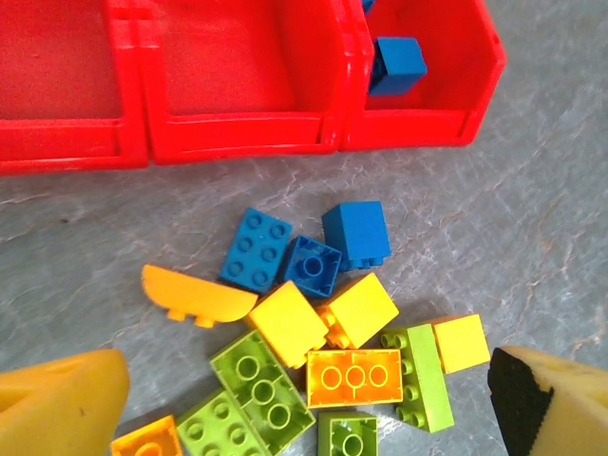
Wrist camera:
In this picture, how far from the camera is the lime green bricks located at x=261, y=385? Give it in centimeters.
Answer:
It's 21.6 centimeters away.
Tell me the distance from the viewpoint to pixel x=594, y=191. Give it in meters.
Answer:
The camera is 0.380 meters from pixel x=594, y=191.
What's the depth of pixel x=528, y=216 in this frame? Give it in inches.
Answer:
Roughly 13.4 inches from the viewpoint.
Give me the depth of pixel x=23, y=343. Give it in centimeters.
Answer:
Estimated at 19.9 centimeters.
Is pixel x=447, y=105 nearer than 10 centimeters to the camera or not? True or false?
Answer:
False.
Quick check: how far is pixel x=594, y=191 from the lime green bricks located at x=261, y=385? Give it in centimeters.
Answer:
Close to 38.6 centimeters.
